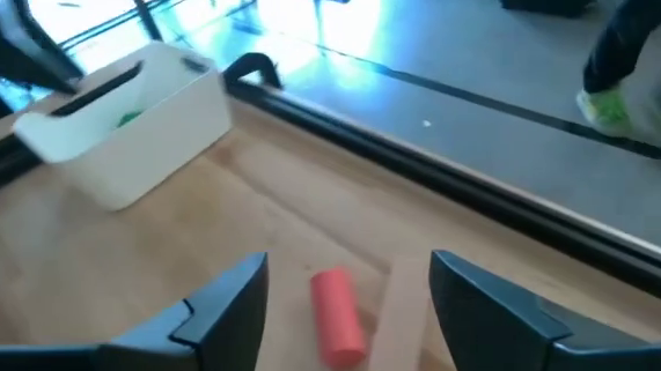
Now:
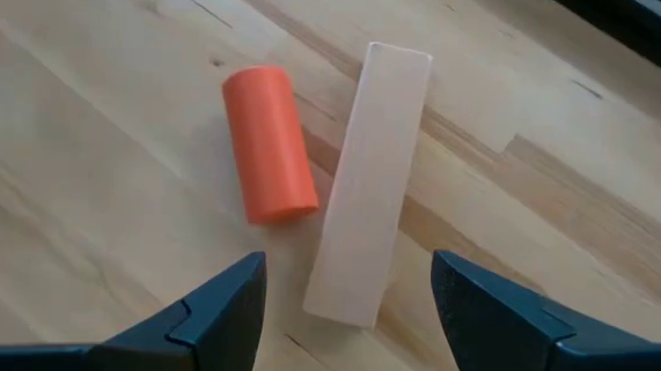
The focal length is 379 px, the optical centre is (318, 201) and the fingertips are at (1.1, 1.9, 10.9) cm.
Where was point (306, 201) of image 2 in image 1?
[357, 347]
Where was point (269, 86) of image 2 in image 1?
[336, 278]
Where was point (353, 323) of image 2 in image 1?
out of view
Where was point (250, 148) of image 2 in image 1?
[325, 313]
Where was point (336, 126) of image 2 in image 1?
[376, 303]
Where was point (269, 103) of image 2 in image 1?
[336, 287]
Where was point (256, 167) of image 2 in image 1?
[328, 324]
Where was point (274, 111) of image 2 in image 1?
[339, 292]
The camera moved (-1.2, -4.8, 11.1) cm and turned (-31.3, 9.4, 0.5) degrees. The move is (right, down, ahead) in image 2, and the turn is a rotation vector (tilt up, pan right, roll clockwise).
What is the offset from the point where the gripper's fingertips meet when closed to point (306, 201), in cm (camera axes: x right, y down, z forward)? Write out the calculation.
Same point in image 1: (357, 347)
Lens distortion: small
With the camera's turn undone = (357, 347) rotated by (31.3, -9.4, -0.5) degrees = (293, 132)
Shift in y = 132 − 201 = -69 px
Pixels from centre = 132 − 201 = -69 px
Depth = (focal length × move down − pixels from centre × move ahead) / shift = (379 × (-4.8) − (-69) × 11.1) / (-69) = (-1819.2 − (-765.9)) / (-69) = -1053.3 / (-69) = 15.3 cm
Right of the camera = (x − centre x) × depth / focal length = (306 − 318) × 15.3 / 379 = -0.5 cm
Down from the camera = (y − centre y) × depth / focal length = (201 − 201) × 15.3 / 379 = 0.0 cm
Offset = (right, down, depth) − fingertips = (-0.5, 0.0, 15.3) − (1.1, 1.9, 10.9) = (-1.6, -1.9, 4.4) cm
Between the fingers? no
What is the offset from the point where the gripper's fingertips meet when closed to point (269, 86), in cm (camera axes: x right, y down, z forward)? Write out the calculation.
Same point in image 1: (336, 278)
Lens distortion: small, but the shift is too small to rely on once the turn is undone
Estimated depth ≈ 15.6 cm
Right of the camera = (x − centre x) × depth / focal length = (269 − 318) × 15.6 / 379 = -2.0 cm
Down from the camera = (y − centre y) × depth / focal length = (86 − 201) × 15.6 / 379 = -4.7 cm
Offset = (right, down, depth) − fingertips = (-2.0, -4.7, 15.6) − (1.1, 1.9, 10.9) = (-3.1, -6.6, 4.7) cm
Between the fingers? no
